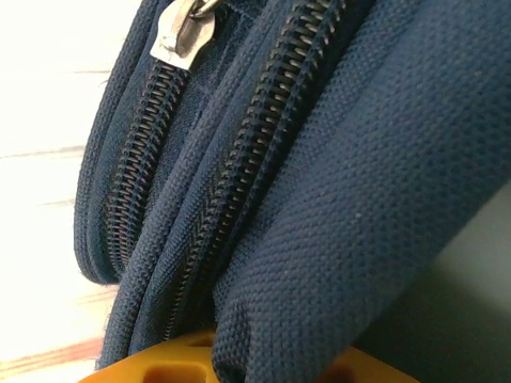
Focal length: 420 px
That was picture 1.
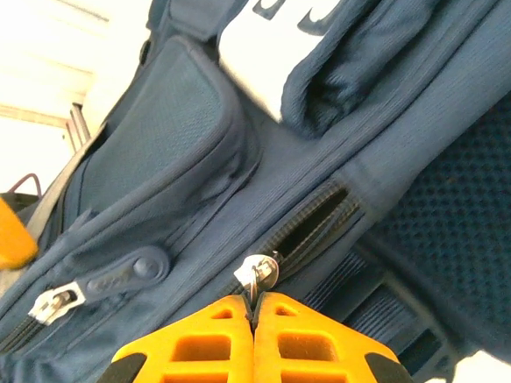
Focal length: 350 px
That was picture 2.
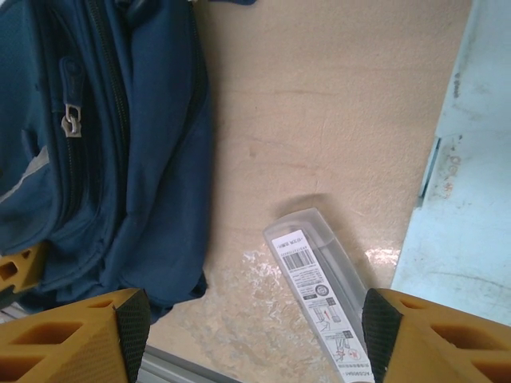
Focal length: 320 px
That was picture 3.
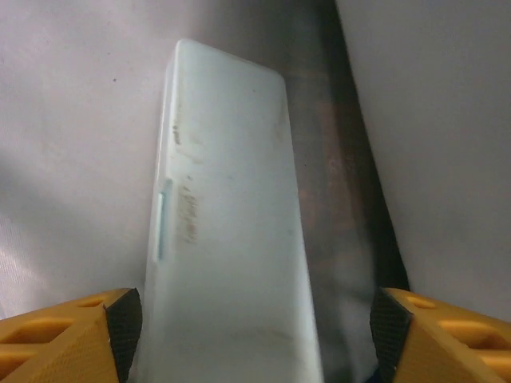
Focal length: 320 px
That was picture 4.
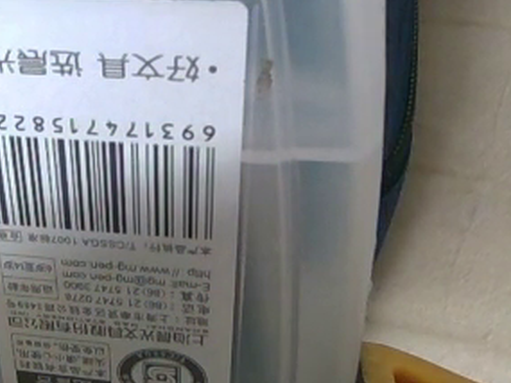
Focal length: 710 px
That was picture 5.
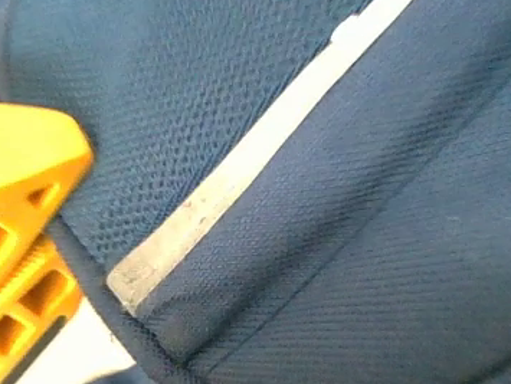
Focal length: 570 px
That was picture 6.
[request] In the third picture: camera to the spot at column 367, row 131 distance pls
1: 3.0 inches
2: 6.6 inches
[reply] 2
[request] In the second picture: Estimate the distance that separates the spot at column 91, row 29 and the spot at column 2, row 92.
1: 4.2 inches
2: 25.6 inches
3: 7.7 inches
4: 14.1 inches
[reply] 3
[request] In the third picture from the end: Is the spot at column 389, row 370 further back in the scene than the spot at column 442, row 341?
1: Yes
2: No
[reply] 1
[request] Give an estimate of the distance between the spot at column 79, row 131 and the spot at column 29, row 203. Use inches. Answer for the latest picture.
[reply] 0.7 inches
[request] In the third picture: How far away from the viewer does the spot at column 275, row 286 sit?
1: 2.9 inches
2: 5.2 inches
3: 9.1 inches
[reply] 3
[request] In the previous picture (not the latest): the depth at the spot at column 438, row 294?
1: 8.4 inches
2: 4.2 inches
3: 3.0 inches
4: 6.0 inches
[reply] 1
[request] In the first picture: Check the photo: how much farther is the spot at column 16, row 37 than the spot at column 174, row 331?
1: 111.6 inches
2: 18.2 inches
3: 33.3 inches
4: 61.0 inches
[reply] 2
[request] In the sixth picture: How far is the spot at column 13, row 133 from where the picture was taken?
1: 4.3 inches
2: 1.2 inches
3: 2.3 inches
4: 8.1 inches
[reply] 1
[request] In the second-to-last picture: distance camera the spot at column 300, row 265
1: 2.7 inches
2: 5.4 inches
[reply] 1
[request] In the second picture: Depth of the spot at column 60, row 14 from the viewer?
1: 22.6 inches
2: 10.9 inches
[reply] 1
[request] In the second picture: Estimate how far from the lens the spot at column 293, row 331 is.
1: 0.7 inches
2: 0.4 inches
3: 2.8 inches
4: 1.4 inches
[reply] 3
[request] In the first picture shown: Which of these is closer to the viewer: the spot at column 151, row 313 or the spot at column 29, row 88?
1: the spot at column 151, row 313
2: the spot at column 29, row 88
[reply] 1
